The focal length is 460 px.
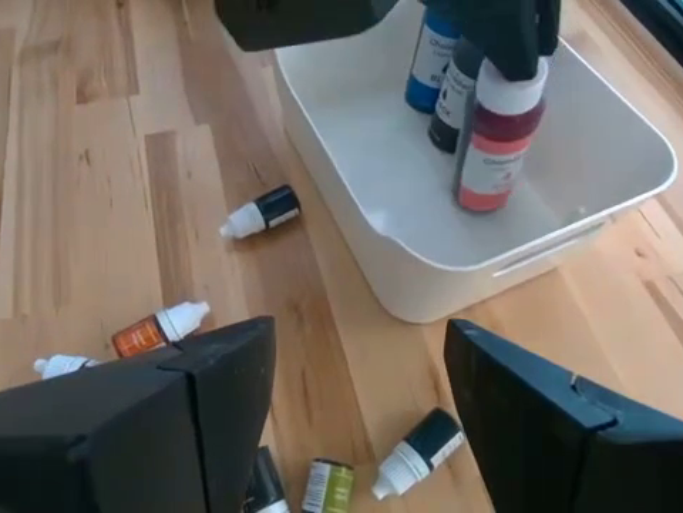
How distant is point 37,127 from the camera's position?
0.30 meters

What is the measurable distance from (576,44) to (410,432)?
1.112 feet

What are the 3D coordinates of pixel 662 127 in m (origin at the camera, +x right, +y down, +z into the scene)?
(0.230, -0.093, 0.339)

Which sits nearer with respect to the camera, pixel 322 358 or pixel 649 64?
pixel 322 358

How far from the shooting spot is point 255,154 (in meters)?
0.30

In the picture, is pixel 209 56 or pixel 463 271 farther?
pixel 209 56

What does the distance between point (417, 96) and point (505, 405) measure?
0.27 meters

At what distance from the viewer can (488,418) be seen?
0.279 feet

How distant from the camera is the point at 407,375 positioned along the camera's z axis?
0.788 feet

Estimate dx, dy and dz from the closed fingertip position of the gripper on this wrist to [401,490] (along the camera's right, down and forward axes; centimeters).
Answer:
(2.0, 8.4, 9.2)

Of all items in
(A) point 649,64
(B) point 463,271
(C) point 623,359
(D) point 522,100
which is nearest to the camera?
(B) point 463,271

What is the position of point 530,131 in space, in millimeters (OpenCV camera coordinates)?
(88, -58, 219)

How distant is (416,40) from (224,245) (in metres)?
0.19

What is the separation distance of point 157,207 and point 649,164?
266 mm

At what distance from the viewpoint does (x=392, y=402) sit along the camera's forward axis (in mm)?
233

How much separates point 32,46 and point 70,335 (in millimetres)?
247

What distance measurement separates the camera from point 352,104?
0.33 meters

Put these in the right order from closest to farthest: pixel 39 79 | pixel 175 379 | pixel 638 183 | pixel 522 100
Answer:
1. pixel 175 379
2. pixel 522 100
3. pixel 638 183
4. pixel 39 79

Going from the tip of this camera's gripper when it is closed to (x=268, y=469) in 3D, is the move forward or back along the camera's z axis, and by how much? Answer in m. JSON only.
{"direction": "forward", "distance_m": 0.093}

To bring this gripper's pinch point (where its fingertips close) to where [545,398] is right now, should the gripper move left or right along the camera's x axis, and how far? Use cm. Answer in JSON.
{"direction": "right", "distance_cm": 2.4}

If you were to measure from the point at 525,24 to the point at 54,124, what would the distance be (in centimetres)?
29.7

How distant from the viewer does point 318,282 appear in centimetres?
26.2

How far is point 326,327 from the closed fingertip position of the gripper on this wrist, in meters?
0.14

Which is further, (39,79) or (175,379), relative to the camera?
(39,79)

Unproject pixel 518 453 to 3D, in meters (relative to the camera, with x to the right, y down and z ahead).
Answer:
(0.029, 0.032, 0.076)

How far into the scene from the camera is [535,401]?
0.230 ft

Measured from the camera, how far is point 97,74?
332 millimetres
